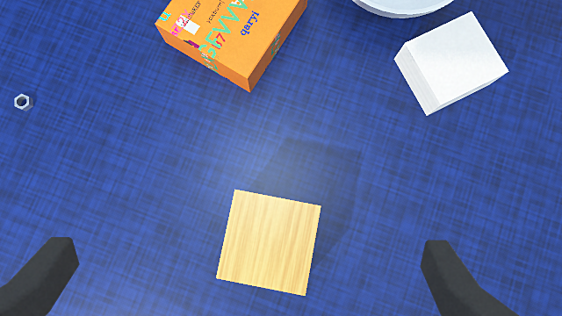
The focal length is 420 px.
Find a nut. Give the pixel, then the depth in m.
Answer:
(19,100), 0.281 m

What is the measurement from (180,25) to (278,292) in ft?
0.593

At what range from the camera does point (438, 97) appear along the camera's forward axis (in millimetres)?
260

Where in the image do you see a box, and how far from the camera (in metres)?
(230, 33), 0.263 metres

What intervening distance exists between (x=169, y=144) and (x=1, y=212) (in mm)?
117

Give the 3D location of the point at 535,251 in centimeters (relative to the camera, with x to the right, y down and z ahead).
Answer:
(16.5, 6.1, 26.9)

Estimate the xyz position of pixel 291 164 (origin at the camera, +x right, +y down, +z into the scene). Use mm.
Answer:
(7, 4, 278)

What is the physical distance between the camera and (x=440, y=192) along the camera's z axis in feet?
0.903

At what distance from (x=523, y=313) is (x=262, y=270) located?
173 millimetres

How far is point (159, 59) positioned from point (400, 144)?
6.95 inches

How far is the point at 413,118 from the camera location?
0.284m

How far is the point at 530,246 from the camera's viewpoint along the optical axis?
0.270 m

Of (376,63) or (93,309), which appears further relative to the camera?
(376,63)

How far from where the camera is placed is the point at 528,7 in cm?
29.8

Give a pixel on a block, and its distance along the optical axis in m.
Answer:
[269, 242], 0.222 m

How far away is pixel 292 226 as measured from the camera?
0.733 feet

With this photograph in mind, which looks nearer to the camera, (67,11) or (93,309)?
(93,309)

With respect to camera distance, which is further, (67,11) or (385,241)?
(67,11)

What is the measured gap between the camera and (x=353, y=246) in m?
0.269

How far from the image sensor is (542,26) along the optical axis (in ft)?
0.971
